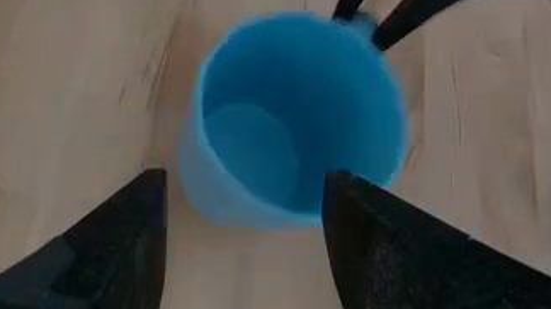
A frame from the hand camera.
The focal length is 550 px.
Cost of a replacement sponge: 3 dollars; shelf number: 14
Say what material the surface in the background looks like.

Light brown wood

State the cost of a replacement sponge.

A replacement sponge costs 3 dollars.

Say whether the blue mug @ 300,124 is left of the gripper. Yes or no?

no

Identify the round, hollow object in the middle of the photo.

It is a blue mug.

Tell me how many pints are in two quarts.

There are four pints in two quarts.

What is the depth value of the blue mug @ 300,124?

approximately 29.7 cm

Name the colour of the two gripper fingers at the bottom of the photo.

Black

